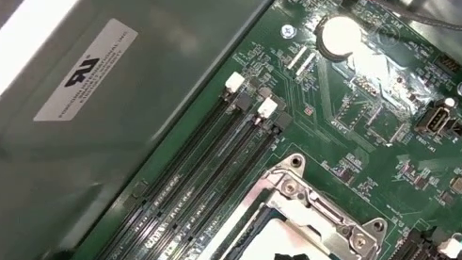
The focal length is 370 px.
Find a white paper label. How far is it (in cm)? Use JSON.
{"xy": [113, 41], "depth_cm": 9.0}
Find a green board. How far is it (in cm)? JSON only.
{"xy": [356, 108], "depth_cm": 19.9}
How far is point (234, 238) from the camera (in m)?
0.192
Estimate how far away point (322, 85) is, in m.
0.199
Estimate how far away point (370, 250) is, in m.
0.192
